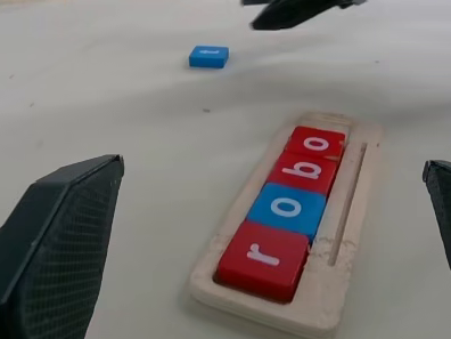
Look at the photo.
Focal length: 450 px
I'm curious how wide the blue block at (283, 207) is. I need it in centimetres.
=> 2.9 centimetres
